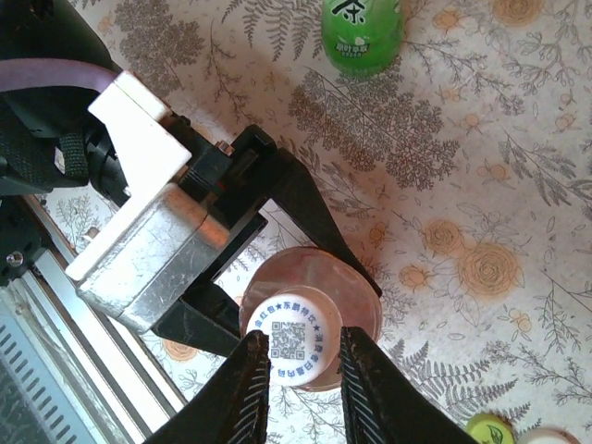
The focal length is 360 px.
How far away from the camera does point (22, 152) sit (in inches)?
5.72

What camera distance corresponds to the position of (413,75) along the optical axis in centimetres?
30.6

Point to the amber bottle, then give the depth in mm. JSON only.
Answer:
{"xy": [361, 313], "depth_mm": 155}

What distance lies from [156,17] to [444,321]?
0.400 metres

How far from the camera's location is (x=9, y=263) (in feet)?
1.158

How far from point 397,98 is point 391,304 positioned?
0.173m

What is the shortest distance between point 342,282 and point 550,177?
221mm

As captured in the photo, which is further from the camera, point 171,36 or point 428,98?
point 171,36

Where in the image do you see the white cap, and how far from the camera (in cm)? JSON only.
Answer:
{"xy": [299, 341], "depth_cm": 11.1}

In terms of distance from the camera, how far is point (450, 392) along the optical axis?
272 millimetres

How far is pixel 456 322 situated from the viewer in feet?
0.910

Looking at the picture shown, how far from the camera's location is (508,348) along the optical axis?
268mm

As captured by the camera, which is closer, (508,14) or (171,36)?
(508,14)

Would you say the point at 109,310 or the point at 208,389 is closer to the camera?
the point at 208,389

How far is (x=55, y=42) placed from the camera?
0.125 metres

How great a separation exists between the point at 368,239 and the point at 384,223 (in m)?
0.018

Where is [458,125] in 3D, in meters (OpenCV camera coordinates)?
(0.132, -0.082, 0.294)

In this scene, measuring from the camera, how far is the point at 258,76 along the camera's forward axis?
1.106ft

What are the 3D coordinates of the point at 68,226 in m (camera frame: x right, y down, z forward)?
(-0.232, 0.001, 0.363)
